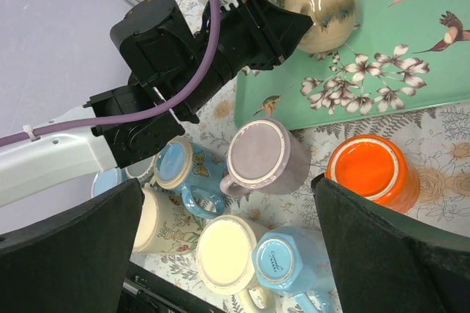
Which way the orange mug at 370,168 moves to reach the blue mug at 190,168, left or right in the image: left.
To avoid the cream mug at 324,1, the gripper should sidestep left.
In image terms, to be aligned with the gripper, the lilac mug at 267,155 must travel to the left.
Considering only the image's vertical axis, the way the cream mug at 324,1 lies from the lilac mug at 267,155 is up.
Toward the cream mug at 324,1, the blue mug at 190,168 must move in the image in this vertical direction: up.
